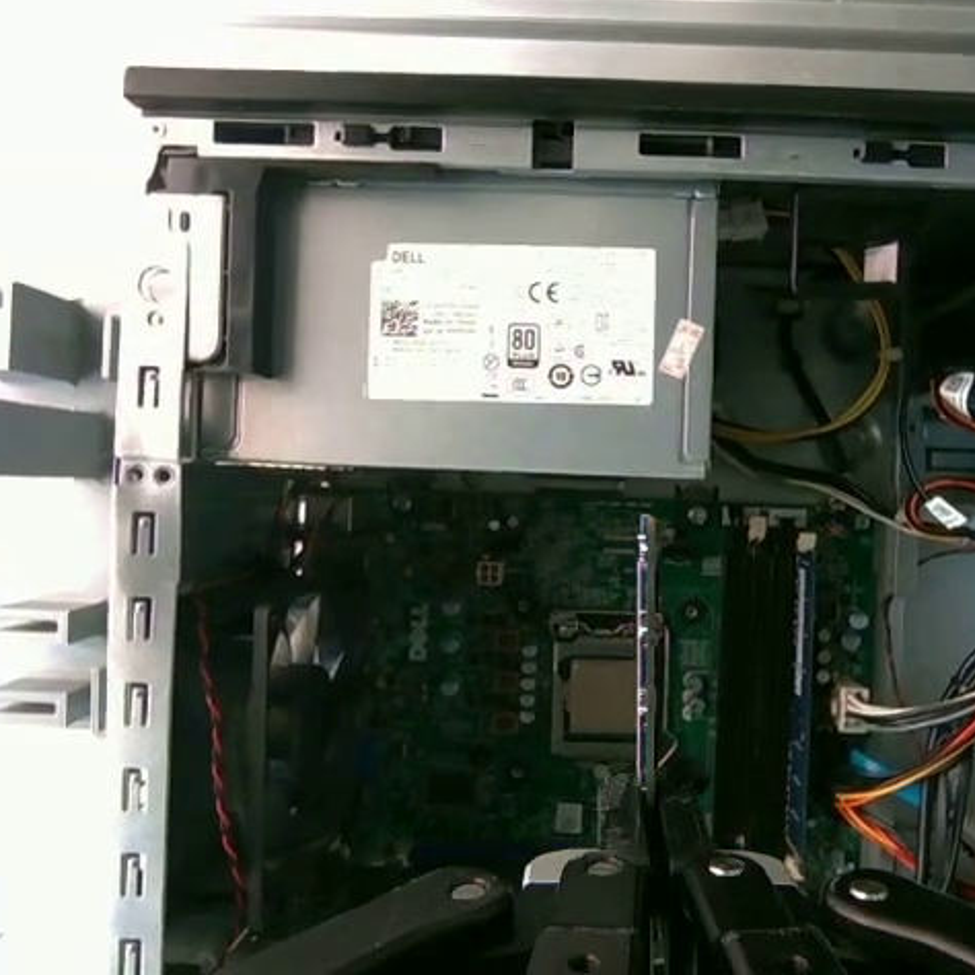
**If a robot cleared objects in order of distance from the camera, nearest first, would the socket located at (601,698) be cleared before the grey power supply located at (478,328)?**
No

**Using a depth slice that isolates whichever of the socket located at (601,698) and the grey power supply located at (478,328) is nearer, would the slice exclude the grey power supply located at (478,328)?**
No

